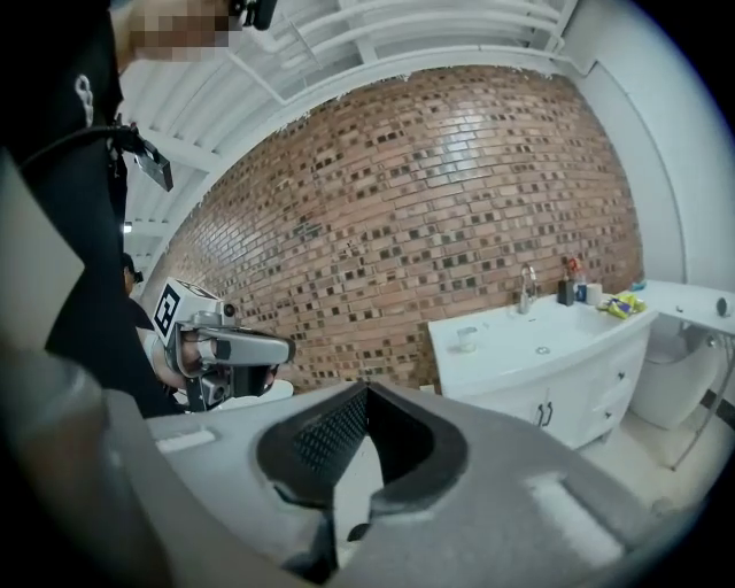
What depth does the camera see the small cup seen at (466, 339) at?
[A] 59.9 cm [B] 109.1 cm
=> [A] 59.9 cm
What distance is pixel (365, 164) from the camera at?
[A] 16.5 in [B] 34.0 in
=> [B] 34.0 in
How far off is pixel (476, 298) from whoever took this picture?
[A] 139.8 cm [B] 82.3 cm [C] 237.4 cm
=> [B] 82.3 cm
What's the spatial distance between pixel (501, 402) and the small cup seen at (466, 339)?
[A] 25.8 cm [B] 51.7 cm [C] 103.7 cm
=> [A] 25.8 cm
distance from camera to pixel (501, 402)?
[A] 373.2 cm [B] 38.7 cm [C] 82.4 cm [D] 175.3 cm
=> [B] 38.7 cm
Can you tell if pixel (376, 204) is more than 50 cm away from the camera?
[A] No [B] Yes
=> [B] Yes
